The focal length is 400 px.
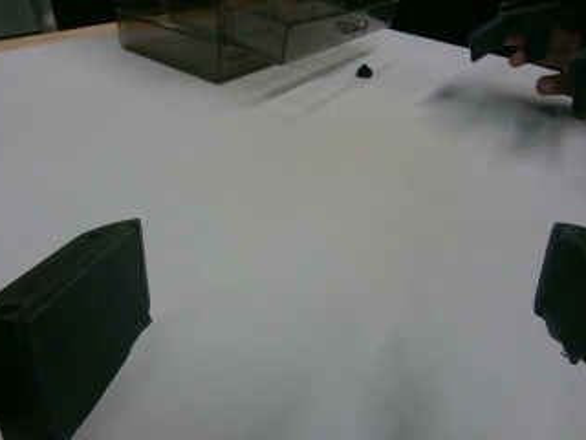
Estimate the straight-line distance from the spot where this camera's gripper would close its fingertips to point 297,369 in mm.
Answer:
61

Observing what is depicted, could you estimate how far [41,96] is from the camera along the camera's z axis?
30.1cm

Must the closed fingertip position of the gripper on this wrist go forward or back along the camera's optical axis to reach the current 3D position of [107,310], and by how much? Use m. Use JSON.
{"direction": "back", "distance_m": 0.036}

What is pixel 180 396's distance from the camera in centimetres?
13.5

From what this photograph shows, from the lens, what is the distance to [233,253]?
0.19 m

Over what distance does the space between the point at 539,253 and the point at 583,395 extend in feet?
0.28

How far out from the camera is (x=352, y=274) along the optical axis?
7.42 inches

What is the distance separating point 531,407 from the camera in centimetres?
14.4

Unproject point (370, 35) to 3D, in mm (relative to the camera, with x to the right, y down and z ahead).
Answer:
(112, -263, 562)

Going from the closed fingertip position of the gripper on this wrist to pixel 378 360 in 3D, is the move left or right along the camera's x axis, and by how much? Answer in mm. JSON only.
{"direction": "right", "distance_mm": 20}

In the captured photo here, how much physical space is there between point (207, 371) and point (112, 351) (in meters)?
0.07

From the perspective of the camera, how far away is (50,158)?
0.782 ft

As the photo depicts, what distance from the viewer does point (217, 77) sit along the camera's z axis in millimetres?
353

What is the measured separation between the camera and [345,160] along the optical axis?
27.3 cm

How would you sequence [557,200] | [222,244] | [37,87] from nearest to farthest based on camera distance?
1. [222,244]
2. [557,200]
3. [37,87]

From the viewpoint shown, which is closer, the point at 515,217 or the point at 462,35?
the point at 515,217

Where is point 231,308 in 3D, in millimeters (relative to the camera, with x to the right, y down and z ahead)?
(-25, 37, 166)

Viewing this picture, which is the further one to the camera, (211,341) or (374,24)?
(374,24)

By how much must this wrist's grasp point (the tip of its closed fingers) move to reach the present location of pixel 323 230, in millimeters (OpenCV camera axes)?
(3, -1, 100)

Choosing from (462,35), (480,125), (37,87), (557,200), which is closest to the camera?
(557,200)

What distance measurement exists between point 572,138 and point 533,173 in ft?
0.34

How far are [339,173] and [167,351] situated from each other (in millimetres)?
157

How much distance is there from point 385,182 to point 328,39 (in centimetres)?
17.5

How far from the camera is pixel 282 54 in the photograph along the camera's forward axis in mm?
311

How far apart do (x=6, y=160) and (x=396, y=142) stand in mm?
258

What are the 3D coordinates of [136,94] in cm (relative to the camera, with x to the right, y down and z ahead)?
(-12.6, -10.1, 32.2)
